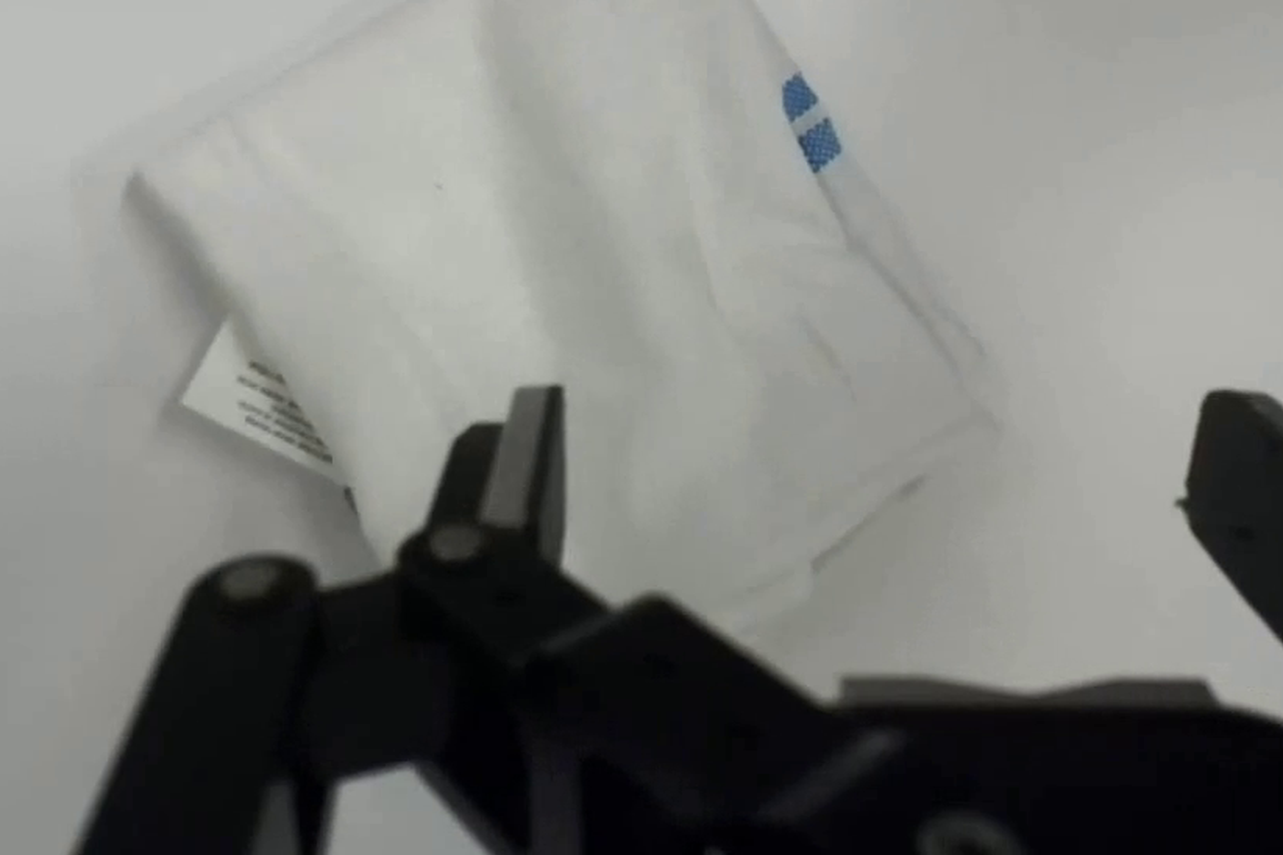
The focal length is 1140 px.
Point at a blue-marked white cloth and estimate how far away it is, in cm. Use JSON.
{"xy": [536, 192], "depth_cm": 30.9}
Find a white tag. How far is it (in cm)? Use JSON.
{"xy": [238, 395], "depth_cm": 28.9}
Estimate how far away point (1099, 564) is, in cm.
34.1
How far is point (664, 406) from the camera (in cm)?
31.4
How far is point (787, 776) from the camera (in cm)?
7.9
